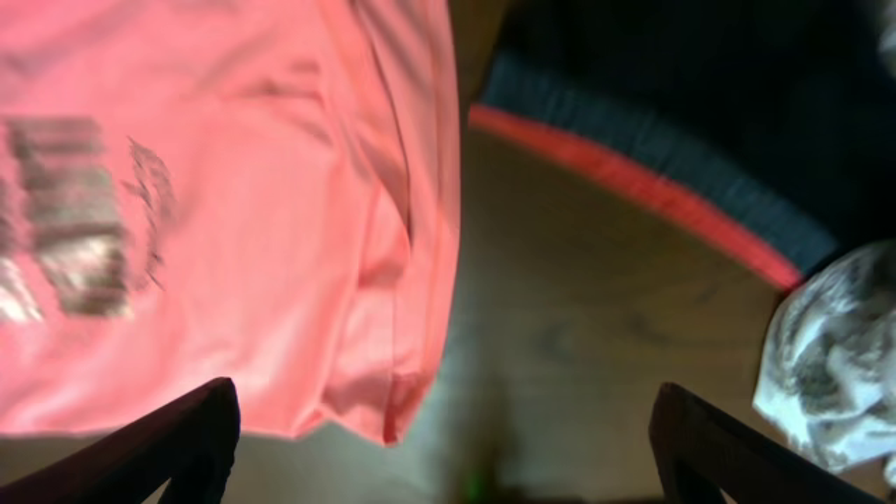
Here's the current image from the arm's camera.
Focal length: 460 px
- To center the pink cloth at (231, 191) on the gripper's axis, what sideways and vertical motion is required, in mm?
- 157 mm to the left and 28 mm down
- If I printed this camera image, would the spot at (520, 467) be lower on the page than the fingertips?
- yes
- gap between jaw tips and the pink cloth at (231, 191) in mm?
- 294 mm
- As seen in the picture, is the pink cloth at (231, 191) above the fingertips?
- yes
